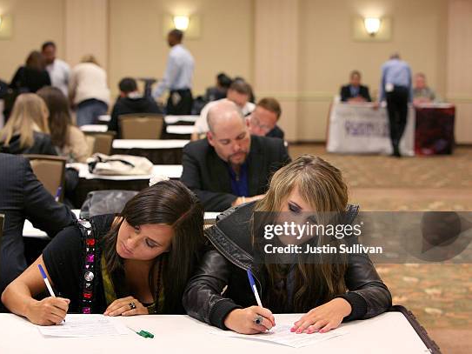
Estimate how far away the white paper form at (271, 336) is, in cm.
263.5
